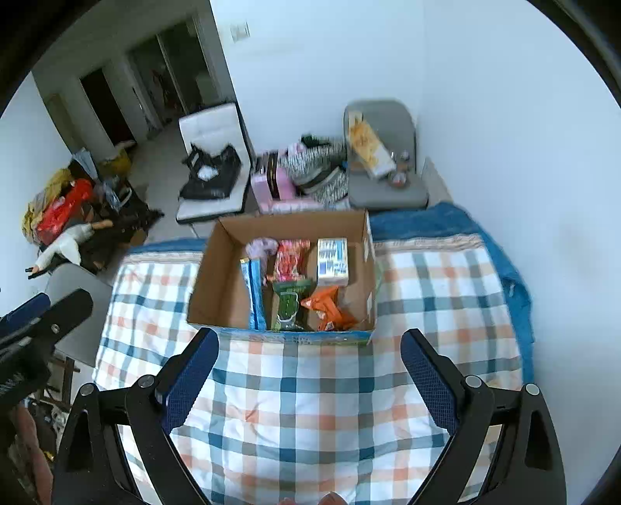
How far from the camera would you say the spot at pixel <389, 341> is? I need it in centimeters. 43 centimeters
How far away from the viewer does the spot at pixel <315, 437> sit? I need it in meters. 0.35 meters
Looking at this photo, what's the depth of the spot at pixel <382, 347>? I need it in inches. 17 inches
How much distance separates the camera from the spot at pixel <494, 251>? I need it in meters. 0.48 meters
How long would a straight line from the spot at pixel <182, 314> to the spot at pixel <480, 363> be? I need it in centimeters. 67 centimeters
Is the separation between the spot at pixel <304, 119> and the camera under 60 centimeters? no
